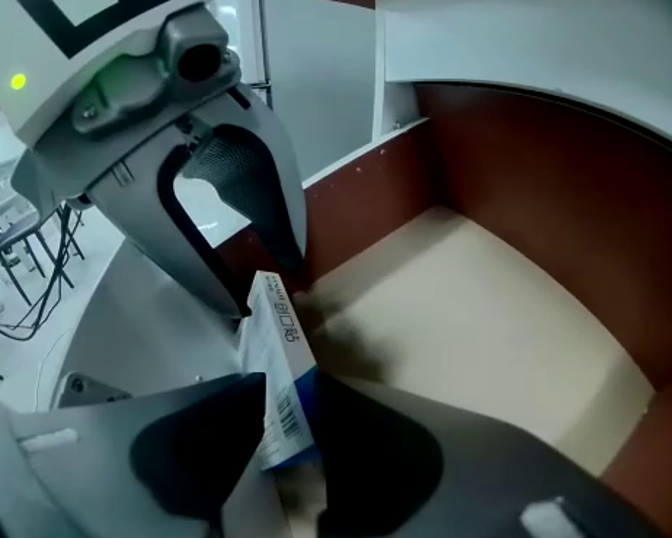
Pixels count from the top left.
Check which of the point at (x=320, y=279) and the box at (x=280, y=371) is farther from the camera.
Looks like the point at (x=320, y=279).
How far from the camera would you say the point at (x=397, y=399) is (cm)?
Maybe 6.7 centimetres.
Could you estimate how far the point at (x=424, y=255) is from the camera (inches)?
Looks like 8.7 inches.
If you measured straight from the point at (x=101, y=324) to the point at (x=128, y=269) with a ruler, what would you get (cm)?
Best guess: 5.4 centimetres.
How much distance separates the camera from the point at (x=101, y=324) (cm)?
Looks like 7.4 centimetres.
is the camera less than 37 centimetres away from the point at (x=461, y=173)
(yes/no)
yes
